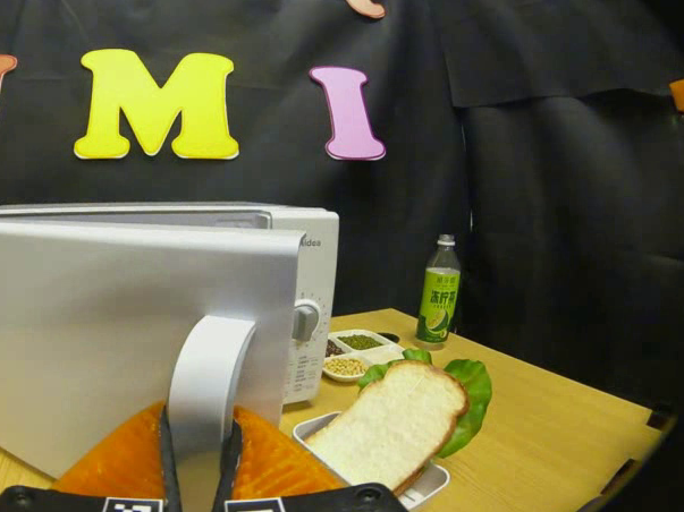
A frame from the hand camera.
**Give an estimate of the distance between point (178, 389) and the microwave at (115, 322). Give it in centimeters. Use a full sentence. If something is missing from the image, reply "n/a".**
The 3D distance between point (178, 389) and the microwave at (115, 322) comes to 4.6cm.

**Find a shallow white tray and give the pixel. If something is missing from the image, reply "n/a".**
(427, 485)

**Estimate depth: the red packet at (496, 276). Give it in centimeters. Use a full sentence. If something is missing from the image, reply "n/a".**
n/a

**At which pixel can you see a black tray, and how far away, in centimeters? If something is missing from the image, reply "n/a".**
n/a

